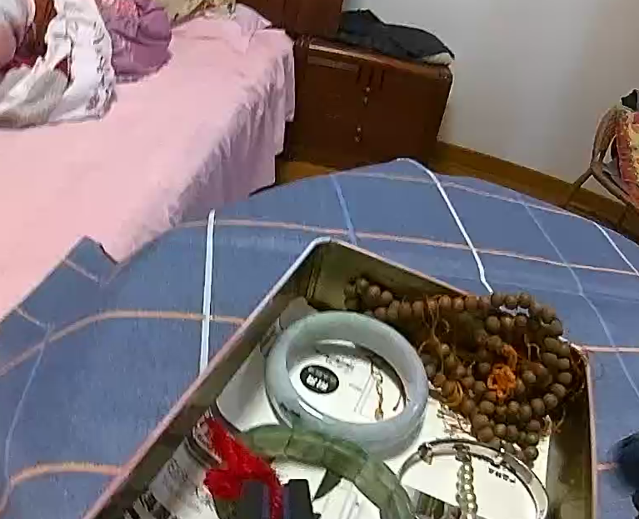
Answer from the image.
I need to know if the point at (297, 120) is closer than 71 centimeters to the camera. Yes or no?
No

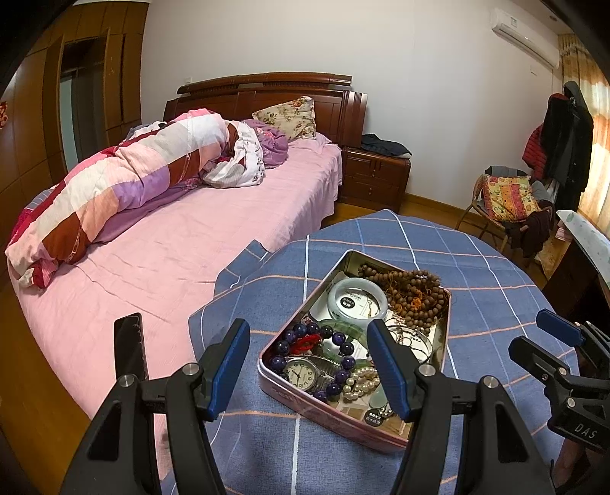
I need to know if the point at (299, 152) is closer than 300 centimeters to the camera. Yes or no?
Yes

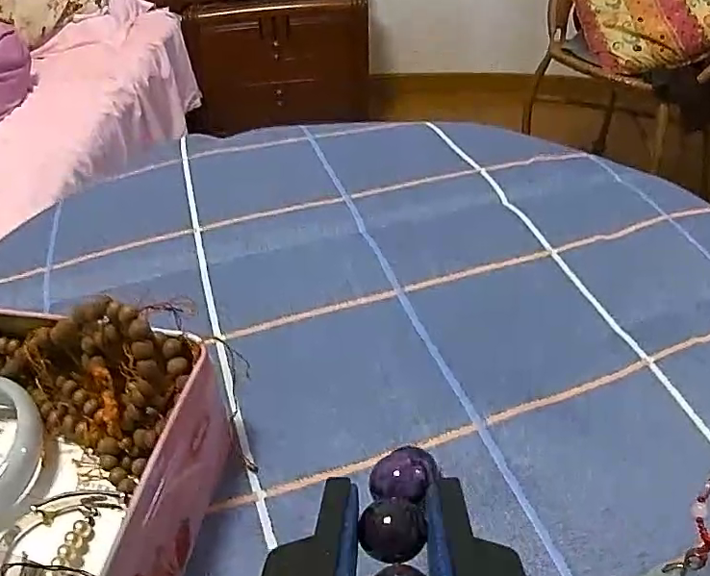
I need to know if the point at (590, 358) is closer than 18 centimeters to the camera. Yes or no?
No

